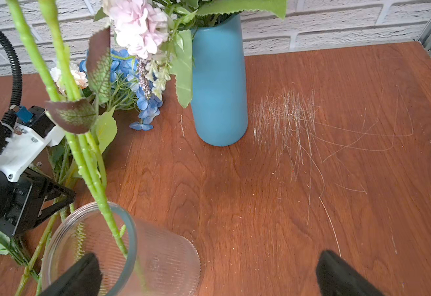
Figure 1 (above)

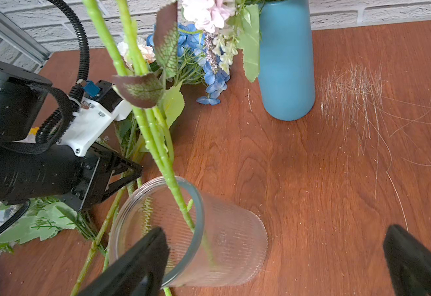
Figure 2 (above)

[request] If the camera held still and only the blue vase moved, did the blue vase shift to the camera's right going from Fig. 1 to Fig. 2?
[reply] yes
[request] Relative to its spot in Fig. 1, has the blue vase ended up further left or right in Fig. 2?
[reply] right
